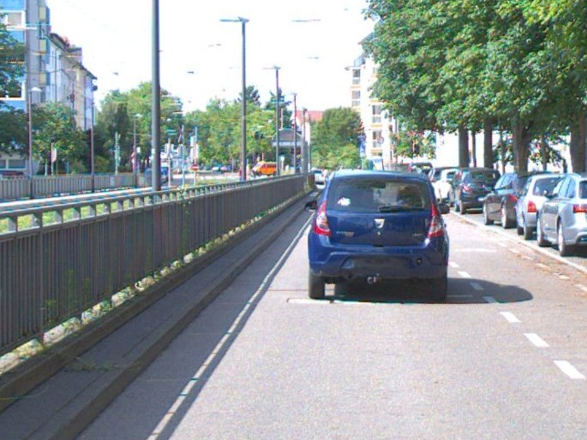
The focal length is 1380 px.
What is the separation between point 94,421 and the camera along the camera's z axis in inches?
338

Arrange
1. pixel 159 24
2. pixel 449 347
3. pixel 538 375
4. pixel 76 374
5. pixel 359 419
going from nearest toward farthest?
pixel 359 419, pixel 76 374, pixel 538 375, pixel 449 347, pixel 159 24

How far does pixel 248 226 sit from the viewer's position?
2945cm

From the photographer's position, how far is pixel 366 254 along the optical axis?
1576 cm

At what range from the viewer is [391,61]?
76685mm

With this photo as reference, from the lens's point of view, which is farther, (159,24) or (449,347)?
(159,24)

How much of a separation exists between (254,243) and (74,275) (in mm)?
15025

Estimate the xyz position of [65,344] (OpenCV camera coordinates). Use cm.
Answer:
(-165, 86, 1037)

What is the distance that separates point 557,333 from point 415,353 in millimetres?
2124

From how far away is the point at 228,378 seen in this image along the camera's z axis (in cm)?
1042

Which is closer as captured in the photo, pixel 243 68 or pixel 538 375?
pixel 538 375

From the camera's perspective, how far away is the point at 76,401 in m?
8.77

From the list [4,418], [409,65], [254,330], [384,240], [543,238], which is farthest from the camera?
[409,65]

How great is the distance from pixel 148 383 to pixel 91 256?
200 centimetres

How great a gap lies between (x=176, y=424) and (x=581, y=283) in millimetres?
11486

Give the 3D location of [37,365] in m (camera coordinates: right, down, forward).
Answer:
(-1.65, 0.90, 9.24)

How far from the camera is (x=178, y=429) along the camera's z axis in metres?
8.40

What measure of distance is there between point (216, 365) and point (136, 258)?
347 centimetres

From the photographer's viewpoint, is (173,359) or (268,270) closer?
(173,359)

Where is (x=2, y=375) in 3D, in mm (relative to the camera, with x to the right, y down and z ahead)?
(-1778, 908, 8788)

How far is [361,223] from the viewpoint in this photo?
624 inches

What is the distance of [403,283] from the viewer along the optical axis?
16204 millimetres

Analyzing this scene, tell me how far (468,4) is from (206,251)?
2784 centimetres
